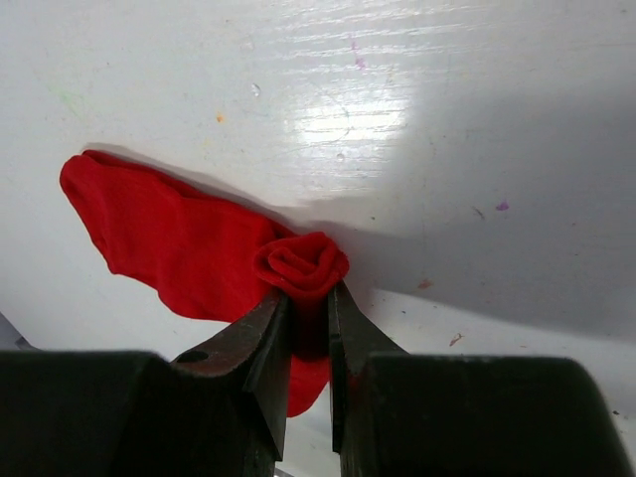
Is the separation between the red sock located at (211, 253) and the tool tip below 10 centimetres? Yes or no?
Yes.

